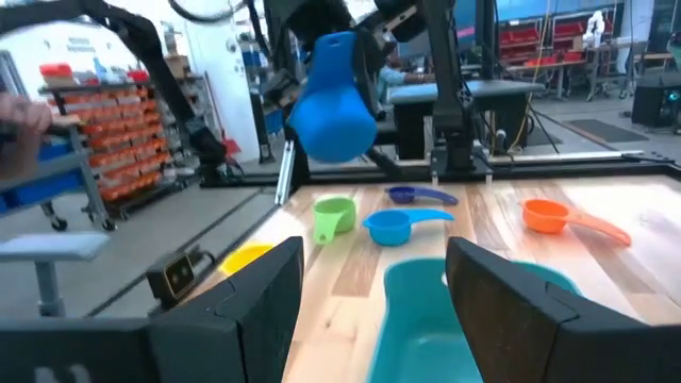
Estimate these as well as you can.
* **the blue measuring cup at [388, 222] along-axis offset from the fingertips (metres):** 0.39
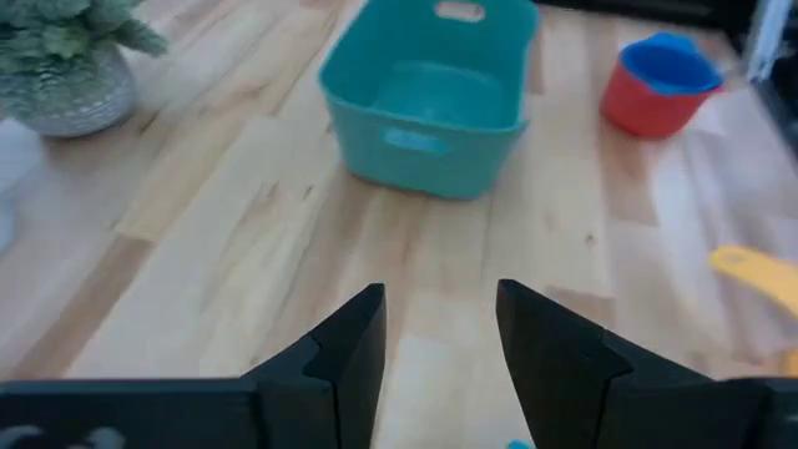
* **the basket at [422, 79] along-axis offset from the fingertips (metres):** 0.34
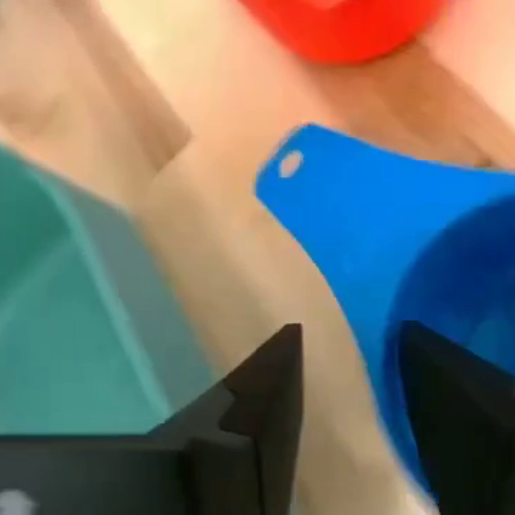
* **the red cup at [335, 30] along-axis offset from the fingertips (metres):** 0.07
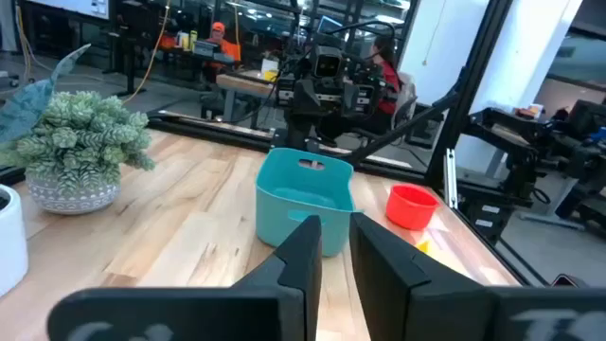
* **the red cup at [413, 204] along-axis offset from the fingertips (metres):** 0.37
